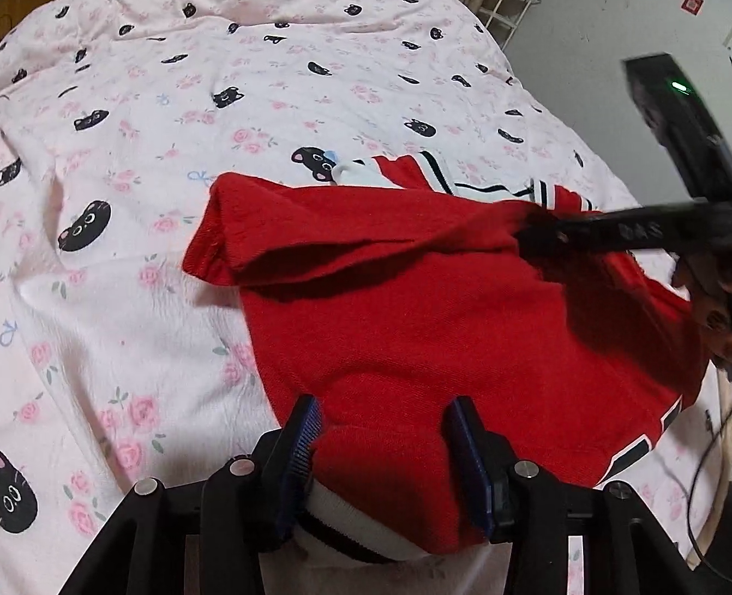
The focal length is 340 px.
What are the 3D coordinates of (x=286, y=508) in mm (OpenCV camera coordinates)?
(-20, 50, 66)

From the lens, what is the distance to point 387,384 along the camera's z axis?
11.4cm

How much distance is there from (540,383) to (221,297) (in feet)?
0.452

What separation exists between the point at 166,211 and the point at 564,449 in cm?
21.6

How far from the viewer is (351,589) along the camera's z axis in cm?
7.3

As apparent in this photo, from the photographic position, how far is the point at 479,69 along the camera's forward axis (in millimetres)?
512

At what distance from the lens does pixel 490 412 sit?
119 millimetres

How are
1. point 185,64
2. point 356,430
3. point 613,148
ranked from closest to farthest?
point 356,430, point 185,64, point 613,148

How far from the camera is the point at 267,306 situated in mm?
119

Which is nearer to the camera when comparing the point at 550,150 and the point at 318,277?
the point at 318,277

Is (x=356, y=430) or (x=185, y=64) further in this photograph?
(x=185, y=64)

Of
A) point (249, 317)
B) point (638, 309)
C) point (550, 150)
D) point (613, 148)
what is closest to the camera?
point (249, 317)

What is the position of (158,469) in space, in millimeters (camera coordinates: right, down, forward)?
(-65, 52, 79)

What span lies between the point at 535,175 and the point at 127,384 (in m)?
0.358

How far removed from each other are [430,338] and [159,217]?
13.4cm

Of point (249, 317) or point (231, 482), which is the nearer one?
point (231, 482)

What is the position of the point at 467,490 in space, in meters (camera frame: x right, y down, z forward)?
(0.028, 0.053, 0.078)

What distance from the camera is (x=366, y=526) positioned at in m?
0.076

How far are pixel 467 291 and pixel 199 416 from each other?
11.1 cm

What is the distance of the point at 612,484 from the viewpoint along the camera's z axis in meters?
0.058

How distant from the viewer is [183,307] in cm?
11.0

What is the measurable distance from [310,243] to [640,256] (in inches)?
15.25

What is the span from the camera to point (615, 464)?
0.378 feet
